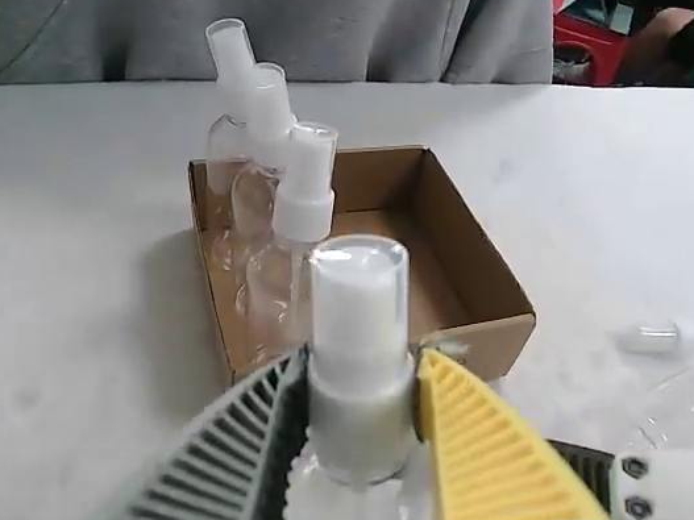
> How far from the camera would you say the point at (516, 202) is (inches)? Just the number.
17.8
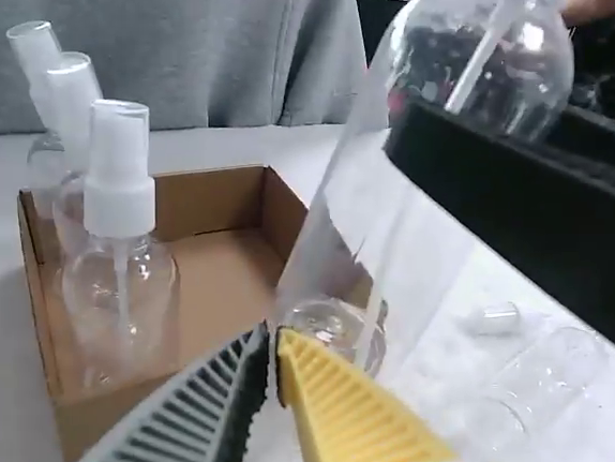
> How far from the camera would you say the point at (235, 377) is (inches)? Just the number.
4.0
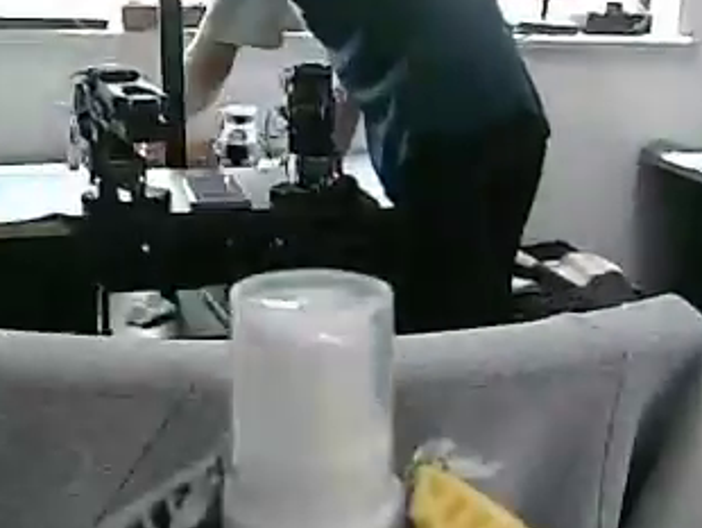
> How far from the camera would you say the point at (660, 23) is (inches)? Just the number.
88.8
